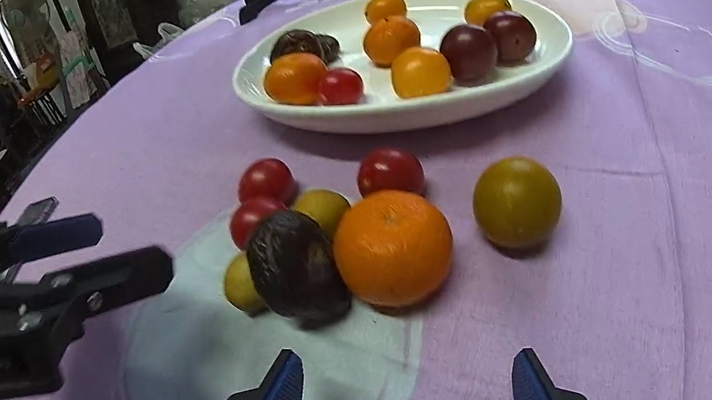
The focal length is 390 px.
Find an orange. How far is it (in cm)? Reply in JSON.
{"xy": [394, 239], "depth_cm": 13.8}
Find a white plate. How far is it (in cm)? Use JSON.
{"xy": [436, 9], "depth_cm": 32.9}
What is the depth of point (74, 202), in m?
0.266
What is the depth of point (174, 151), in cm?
26.9
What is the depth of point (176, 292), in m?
0.181
